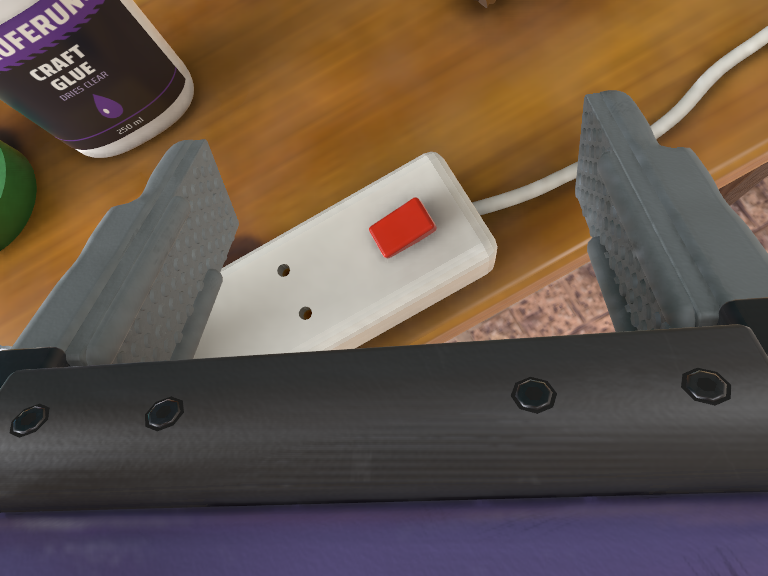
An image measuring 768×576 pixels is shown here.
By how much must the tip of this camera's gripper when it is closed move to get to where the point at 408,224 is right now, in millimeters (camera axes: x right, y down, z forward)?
(6, 10, 54)

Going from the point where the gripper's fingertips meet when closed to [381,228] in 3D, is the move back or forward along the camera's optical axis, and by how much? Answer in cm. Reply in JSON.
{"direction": "forward", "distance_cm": 5.7}

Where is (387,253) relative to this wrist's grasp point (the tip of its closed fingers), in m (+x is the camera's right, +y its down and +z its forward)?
(-0.001, 0.020, 0.055)

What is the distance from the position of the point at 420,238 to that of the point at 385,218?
1.5cm

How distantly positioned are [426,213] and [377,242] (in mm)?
21

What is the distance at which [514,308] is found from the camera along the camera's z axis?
994mm

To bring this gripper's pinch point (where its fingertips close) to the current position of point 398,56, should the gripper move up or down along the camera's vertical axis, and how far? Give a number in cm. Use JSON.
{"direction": "up", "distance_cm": 7.5}

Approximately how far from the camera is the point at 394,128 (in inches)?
10.02

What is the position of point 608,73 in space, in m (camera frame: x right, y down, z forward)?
(0.098, -0.094, 0.246)

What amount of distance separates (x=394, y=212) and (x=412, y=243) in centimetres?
1.3

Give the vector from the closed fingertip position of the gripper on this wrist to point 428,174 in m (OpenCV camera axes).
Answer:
(0.014, -0.010, 0.063)

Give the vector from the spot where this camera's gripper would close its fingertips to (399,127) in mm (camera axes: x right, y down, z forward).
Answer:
(4, -40, 104)

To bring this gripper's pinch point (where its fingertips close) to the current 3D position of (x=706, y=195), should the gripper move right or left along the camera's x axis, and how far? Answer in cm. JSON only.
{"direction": "right", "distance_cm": 5.4}

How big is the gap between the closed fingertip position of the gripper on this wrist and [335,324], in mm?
75

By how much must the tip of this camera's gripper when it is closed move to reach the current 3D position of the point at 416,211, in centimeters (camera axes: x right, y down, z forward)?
(0.9, 0.5, 5.4)

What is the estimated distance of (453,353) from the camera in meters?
0.07

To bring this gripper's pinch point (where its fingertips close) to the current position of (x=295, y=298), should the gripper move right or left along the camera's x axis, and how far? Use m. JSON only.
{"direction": "left", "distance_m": 0.036}

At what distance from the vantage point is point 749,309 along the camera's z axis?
7.6cm

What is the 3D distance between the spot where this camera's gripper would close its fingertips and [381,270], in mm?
63

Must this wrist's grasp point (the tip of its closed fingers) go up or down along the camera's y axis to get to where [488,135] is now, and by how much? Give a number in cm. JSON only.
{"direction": "up", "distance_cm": 3.4}
